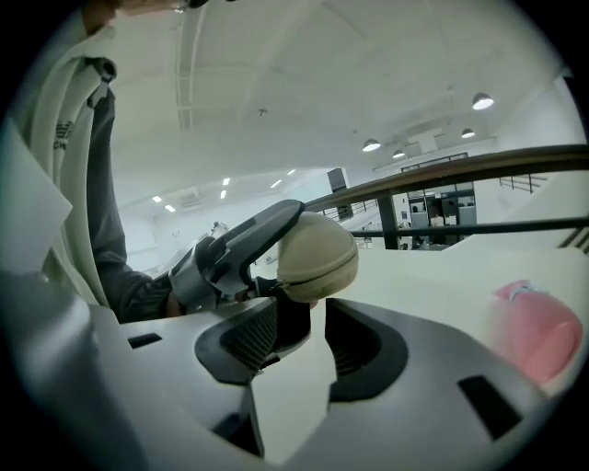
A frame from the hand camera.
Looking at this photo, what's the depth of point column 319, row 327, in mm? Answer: approx. 233 mm
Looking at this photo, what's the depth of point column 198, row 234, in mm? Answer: approx. 4286 mm
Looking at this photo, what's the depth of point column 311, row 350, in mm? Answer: approx. 184 mm
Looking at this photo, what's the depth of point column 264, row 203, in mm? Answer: approx. 5619 mm
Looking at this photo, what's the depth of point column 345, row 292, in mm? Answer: approx. 312 mm
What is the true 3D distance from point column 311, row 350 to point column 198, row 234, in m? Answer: approx. 5.377 m
